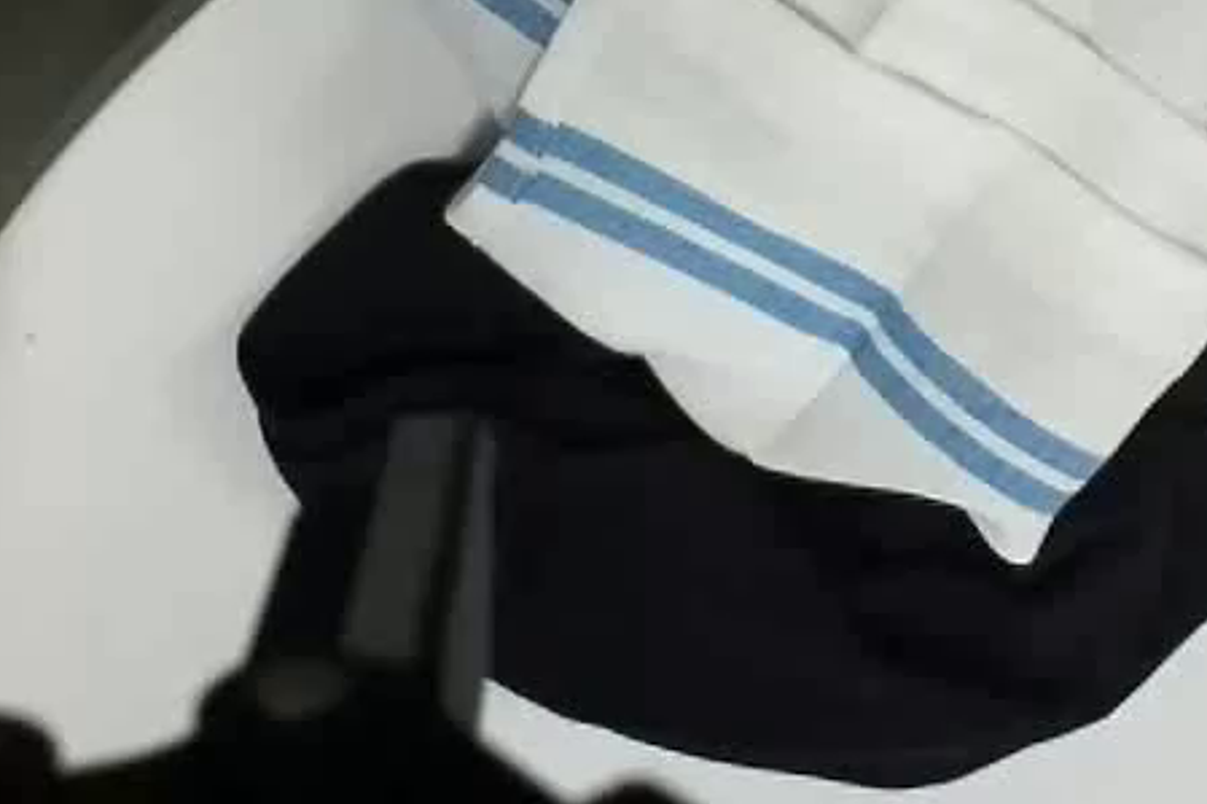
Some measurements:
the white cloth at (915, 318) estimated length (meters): 0.199
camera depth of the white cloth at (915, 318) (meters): 0.583
